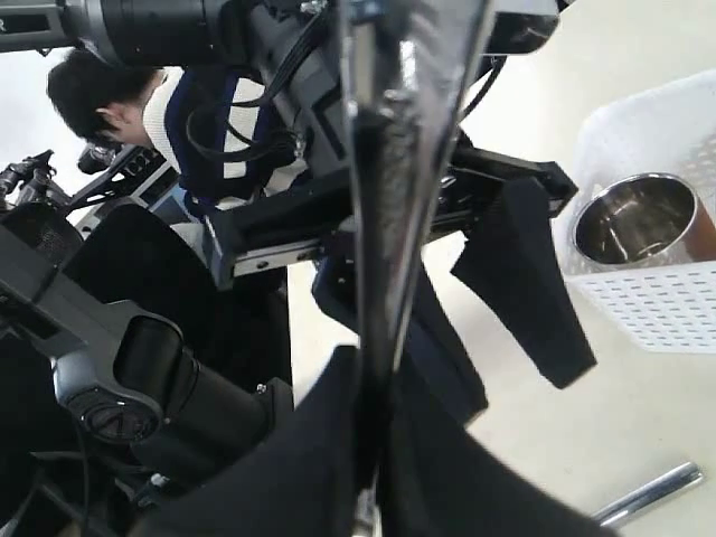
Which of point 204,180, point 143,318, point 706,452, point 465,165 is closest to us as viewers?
point 465,165

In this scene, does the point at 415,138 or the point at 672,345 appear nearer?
the point at 415,138

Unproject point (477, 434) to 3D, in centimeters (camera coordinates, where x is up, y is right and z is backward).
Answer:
(-13.0, 8.3, -38.4)

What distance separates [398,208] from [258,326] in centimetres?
127.7

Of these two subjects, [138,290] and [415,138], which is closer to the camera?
[415,138]

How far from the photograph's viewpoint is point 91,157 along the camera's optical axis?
2553 millimetres

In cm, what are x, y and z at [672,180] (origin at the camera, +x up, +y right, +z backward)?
(3.6, 17.1, -30.2)

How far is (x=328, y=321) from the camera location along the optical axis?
1.990ft

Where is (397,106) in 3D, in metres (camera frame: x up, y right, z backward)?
(0.018, 0.005, -0.070)

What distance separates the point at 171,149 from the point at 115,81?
0.733 ft

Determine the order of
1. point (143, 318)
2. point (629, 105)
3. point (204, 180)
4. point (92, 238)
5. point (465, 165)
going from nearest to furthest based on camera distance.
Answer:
point (465, 165) < point (629, 105) < point (143, 318) < point (92, 238) < point (204, 180)

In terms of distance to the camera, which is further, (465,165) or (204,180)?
(204,180)

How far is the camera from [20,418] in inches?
45.16

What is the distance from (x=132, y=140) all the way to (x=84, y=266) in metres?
0.585

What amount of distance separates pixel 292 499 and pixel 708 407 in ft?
1.030

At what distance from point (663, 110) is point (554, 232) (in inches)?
4.44

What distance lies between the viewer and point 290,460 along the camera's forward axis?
7.2 centimetres

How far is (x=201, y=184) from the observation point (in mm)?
1283

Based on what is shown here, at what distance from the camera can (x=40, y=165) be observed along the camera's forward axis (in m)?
2.188

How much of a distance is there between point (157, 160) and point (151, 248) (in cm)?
137.1

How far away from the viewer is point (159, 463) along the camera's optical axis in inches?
19.23

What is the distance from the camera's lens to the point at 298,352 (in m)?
0.608

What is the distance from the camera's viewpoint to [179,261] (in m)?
1.100
